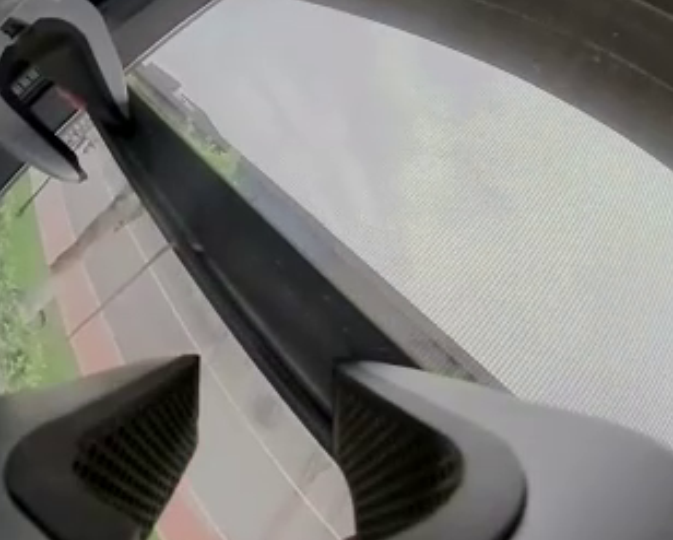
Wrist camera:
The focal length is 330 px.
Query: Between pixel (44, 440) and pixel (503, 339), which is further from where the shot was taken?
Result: That would be pixel (503, 339).
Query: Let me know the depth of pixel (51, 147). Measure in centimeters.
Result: Roughly 13.3 centimeters from the viewpoint.
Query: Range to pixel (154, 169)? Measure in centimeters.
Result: I'd estimate 13.5 centimeters.
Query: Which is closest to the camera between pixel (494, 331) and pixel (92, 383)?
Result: It's pixel (92, 383).
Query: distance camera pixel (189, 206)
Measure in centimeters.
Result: The camera is 12.7 centimeters from pixel (189, 206).
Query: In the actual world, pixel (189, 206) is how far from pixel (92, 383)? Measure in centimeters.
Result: About 8.4 centimeters.
